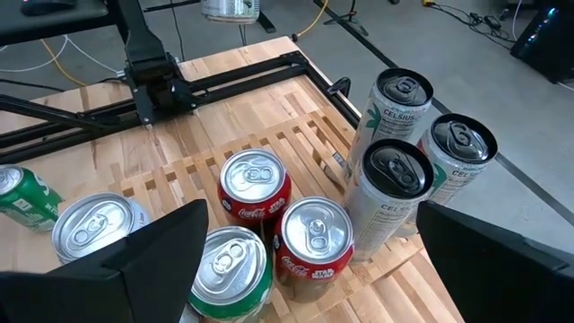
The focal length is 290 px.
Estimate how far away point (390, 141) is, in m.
0.235
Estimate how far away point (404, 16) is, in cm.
281.4
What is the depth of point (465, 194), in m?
1.620
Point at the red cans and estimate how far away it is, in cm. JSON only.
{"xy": [256, 187], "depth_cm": 23.9}
